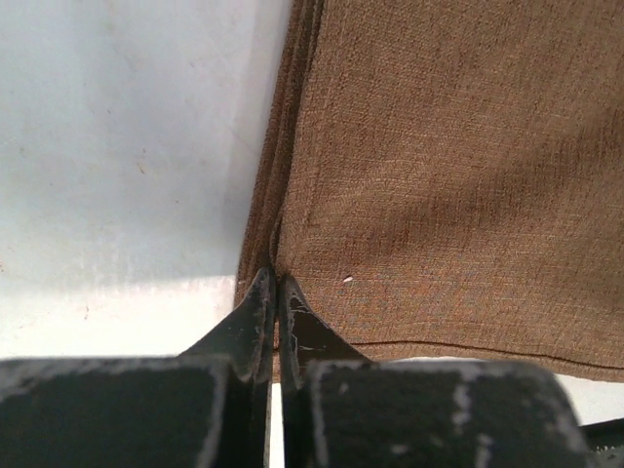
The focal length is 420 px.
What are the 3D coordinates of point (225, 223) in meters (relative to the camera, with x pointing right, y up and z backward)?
(-0.030, 0.004, -0.143)

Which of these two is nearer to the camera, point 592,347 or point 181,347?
point 181,347

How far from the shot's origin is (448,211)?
0.545ft

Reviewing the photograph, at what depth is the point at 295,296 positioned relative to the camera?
0.12m

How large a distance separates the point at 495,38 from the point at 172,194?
0.12 meters

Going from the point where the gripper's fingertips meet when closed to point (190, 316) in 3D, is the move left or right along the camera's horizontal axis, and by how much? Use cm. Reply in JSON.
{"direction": "left", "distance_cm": 3.4}

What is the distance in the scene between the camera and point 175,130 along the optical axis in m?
0.12

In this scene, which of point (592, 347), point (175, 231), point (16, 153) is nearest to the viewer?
point (16, 153)

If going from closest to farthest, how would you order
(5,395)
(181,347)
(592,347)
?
1. (5,395)
2. (181,347)
3. (592,347)

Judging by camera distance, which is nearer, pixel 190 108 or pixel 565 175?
pixel 190 108

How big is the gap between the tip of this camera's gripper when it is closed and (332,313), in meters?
0.03

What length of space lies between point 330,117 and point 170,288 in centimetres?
8.1

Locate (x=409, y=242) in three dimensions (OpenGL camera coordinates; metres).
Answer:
(0.037, -0.003, -0.165)

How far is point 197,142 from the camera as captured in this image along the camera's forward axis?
5.00 inches

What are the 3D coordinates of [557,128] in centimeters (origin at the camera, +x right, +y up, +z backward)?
(9.3, 4.0, -16.5)

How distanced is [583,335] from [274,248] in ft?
0.54

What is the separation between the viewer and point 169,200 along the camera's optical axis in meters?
0.13

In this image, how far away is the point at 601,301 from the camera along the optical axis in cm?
20.8

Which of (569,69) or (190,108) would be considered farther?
(569,69)

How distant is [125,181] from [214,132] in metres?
0.03

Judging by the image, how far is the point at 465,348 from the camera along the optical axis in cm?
19.9

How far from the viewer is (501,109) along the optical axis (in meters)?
0.15

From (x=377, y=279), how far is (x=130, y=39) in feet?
0.39

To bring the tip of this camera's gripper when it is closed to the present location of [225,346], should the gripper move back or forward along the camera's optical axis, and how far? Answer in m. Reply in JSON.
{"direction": "back", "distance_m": 0.066}

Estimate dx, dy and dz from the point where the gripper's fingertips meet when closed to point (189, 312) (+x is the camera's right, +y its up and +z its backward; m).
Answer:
(-0.034, -0.011, -0.005)

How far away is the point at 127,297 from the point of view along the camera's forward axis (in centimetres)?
14.2

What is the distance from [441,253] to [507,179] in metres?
0.04
